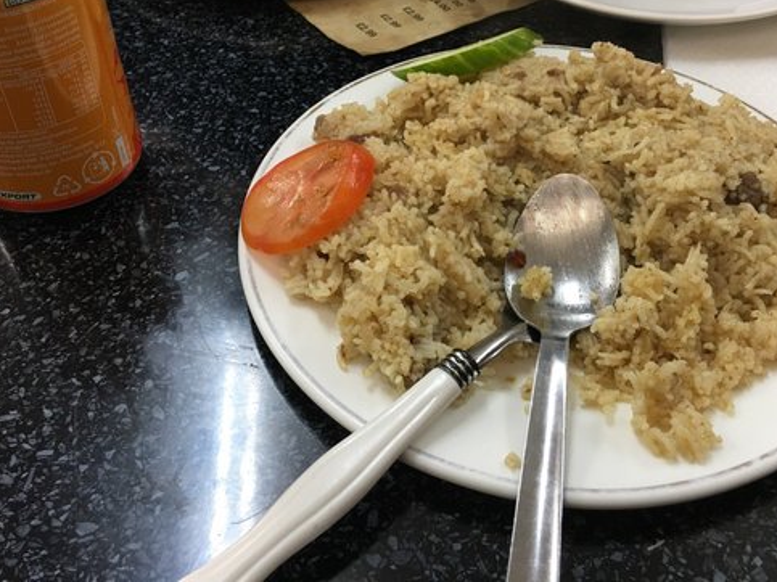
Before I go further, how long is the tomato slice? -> Approx. 0.064 m.
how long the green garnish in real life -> Approx. 0.072 m.
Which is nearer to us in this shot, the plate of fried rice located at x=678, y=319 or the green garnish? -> The plate of fried rice.
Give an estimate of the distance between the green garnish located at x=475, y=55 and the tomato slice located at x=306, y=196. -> Approx. 0.127 m.
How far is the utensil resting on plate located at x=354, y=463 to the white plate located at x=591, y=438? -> Approx. 0.090 m.
